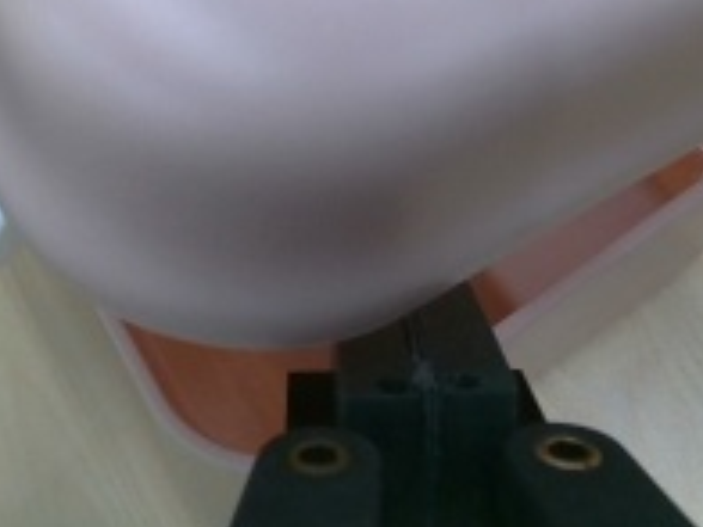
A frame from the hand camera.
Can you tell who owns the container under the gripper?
No, the photo doesn't show who owns it.
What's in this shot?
A dark gripper with its jaws closed or nearly so, a large smooth pale pinkish-grey object filling the top, and an orange-brown container with a pale rim on a light wood-look surface.
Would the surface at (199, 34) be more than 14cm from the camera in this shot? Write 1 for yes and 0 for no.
0
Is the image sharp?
No, it's soft and blurry overall, especially on the big pale object up close.
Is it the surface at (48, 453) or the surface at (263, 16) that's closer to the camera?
surface at (263, 16)
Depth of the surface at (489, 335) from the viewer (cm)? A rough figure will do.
9
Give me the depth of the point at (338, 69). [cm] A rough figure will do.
7
